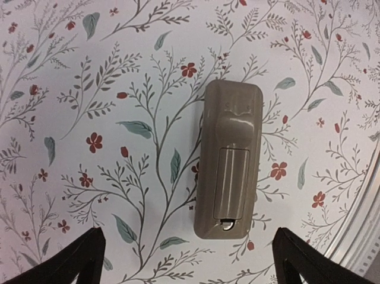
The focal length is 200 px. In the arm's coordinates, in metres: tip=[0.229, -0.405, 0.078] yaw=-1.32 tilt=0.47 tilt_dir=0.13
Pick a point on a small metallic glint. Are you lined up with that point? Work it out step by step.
Small metallic glint: pixel (226, 223)
Where the gripper would land: (183, 202)
Gap right in the image ≈ 0.033 m
Gap up in the image ≈ -0.013 m
Image right, in the arm's axes = (cos(yaw), sin(yaw)) = (cos(-1.32), sin(-1.32)) = (0.248, -0.969)
Image up, in the arm's axes = (-sin(yaw), cos(yaw)) = (0.969, 0.248)
Move = gap right × image right + gap up × image up = 0.033 × (0.248, -0.969) + (-0.013) × (0.969, 0.248) = (-0.004, -0.035) m
New position = tip + move = (0.229, -0.405) + (-0.004, -0.035) = (0.225, -0.440) m
Distance to move = √((-0.004)² + (-0.035)²) = 0.035 m
Lined up (within 0.02 m)? 0.035 ≥ 0.02, so no
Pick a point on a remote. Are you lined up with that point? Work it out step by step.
Remote: pixel (230, 160)
Where the gripper would land: (183, 202)
Gap right in the image ≈ 0.034 m
Gap up in the image ≈ 0.039 m
Image right, in the arm's axes = (cos(yaw), sin(yaw)) = (cos(-1.32), sin(-1.32)) = (0.248, -0.969)
Image up, in the arm's axes = (-sin(yaw), cos(yaw)) = (0.969, 0.248)
Move = gap right × image right + gap up × image up = 0.034 × (0.248, -0.969) + 0.039 × (0.969, 0.248) = (0.046, -0.023) m
New position = tip + move = (0.229, -0.405) + (0.046, -0.023) = (0.275, -0.428) m
Distance to move = √(0.046² + (-0.023)²) = 0.051 m
Lined up (within 0.02 m)? 0.051 ≥ 0.02, so no
